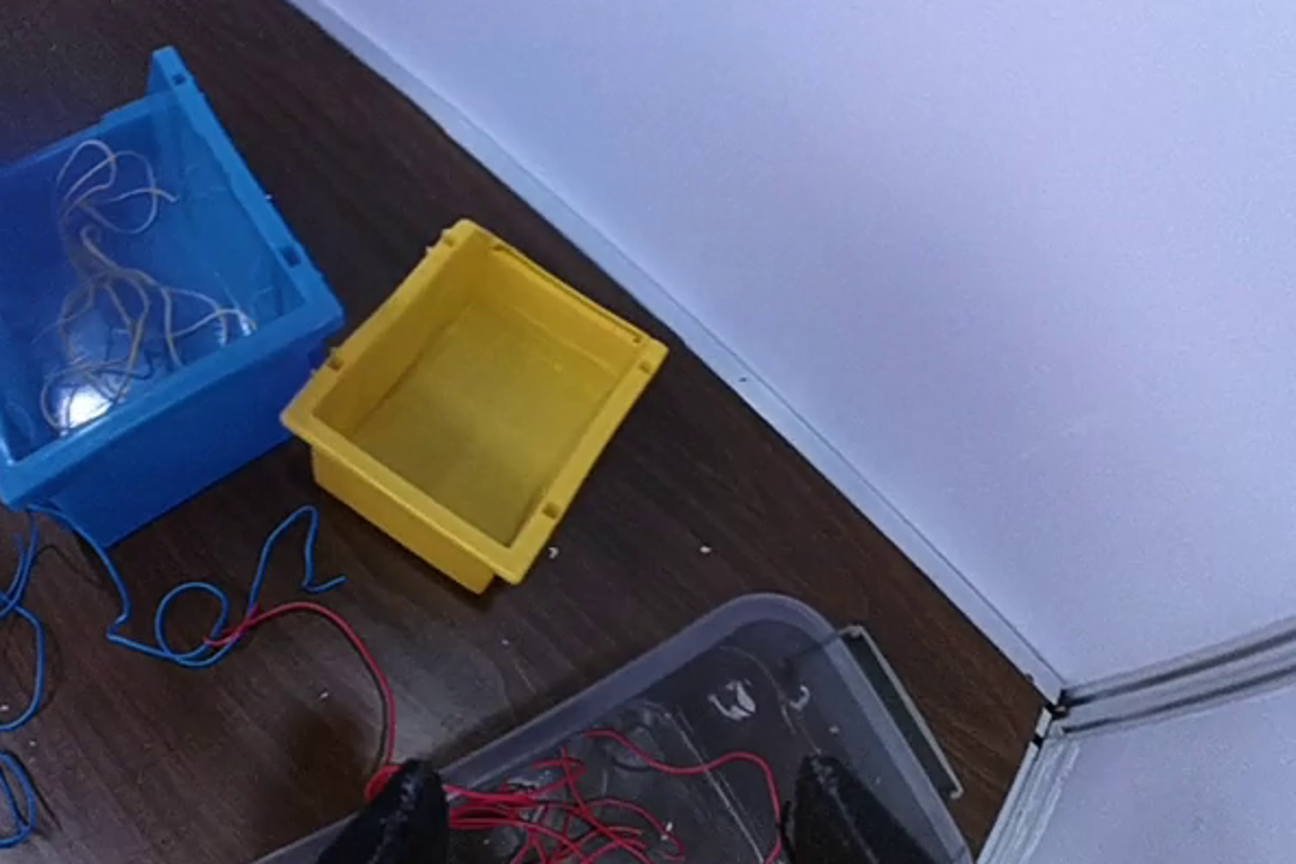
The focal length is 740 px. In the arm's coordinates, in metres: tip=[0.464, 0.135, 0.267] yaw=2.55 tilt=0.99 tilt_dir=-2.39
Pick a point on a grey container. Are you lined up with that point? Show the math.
Grey container: at (764, 679)
Where the gripper would land, going straight down: (481, 799)
Error right in the image ≈ 0.117 m
Error up in the image ≈ 0.048 m
Image right, in the arm's axes = (cos(yaw), sin(yaw)) = (cos(2.55), sin(2.55)) = (-0.830, 0.558)
Image up, in the arm's axes = (-sin(yaw), cos(yaw)) = (-0.558, -0.830)
Move = error right · image right + error up · image up = 0.117 · (-0.830, 0.558) + 0.048 · (-0.558, -0.830) = (-0.124, 0.025) m
Goal = tip + move = (0.464, 0.135) + (-0.124, 0.025) = (0.340, 0.160) m
Distance to move = √((-0.124)² + 0.025²) = 0.126 m
Lined up (within 0.02 m)? 0.126 ≥ 0.02, so no
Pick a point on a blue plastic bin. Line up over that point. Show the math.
Blue plastic bin: at (125, 478)
Where the gripper would land, going straight down: (481, 799)
Error right in the image ≈ -0.151 m
Error up in the image ≈ 0.110 m
Image right, in the arm's axes = (cos(yaw), sin(yaw)) = (cos(2.55), sin(2.55)) = (-0.830, 0.558)
Image up, in the arm's axes = (-sin(yaw), cos(yaw)) = (-0.558, -0.830)
Move = error right · image right + error up · image up = -0.151 · (-0.830, 0.558) + 0.110 · (-0.558, -0.830) = (0.064, -0.176) m
Goal = tip + move = (0.464, 0.135) + (0.064, -0.176) = (0.528, -0.041) m
Distance to move = √(0.064² + (-0.176)²) = 0.187 m
Lined up before the move (within 0.02 m)? 0.187 ≥ 0.02, so no
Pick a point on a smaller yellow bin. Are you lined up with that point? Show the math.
Smaller yellow bin: at (459, 420)
Where the gripper would land, going straight down: (481, 799)
Error right in the image ≈ -0.004 m
Error up in the image ≈ 0.194 m
Image right, in the arm's axes = (cos(yaw), sin(yaw)) = (cos(2.55), sin(2.55)) = (-0.830, 0.558)
Image up, in the arm's axes = (-sin(yaw), cos(yaw)) = (-0.558, -0.830)
Move = error right · image right + error up · image up = -0.004 · (-0.830, 0.558) + 0.194 · (-0.558, -0.830) = (-0.105, -0.163) m
Goal = tip + move = (0.464, 0.135) + (-0.105, -0.163) = (0.359, -0.028) m
Distance to move = √((-0.105)² + (-0.163)²) = 0.194 m
Lined up (within 0.02 m)? 0.194 ≥ 0.02, so no
